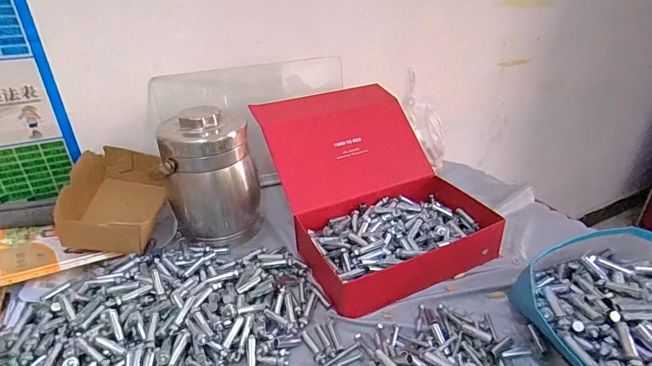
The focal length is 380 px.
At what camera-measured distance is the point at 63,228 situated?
1.960ft

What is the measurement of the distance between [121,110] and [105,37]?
0.432 feet

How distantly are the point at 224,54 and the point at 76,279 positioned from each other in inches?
19.02

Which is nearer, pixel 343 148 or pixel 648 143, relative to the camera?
pixel 343 148

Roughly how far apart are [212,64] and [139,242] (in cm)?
37.3

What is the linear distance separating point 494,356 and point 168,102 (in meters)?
0.711

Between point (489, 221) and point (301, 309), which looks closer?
point (301, 309)

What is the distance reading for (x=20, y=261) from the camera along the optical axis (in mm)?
600

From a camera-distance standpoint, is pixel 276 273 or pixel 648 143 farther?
pixel 648 143

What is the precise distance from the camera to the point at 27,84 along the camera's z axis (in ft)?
2.099

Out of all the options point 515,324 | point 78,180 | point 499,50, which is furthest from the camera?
point 499,50

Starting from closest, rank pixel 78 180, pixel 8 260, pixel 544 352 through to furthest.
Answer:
pixel 544 352, pixel 8 260, pixel 78 180

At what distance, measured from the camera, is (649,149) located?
1.366 meters

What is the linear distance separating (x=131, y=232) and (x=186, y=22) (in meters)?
0.402

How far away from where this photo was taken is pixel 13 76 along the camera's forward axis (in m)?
0.627

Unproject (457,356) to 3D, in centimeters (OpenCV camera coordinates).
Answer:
(16.1, 21.3, 46.3)

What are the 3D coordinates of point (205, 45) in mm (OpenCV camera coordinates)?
(-237, -270, 744)

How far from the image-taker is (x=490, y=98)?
3.857 feet

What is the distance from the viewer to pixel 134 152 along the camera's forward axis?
75.0cm

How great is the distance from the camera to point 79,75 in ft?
2.217

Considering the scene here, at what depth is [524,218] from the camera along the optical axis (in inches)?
28.76

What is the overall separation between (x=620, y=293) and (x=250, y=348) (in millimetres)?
468

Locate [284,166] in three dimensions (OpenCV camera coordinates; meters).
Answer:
(-0.072, -0.029, 0.666)
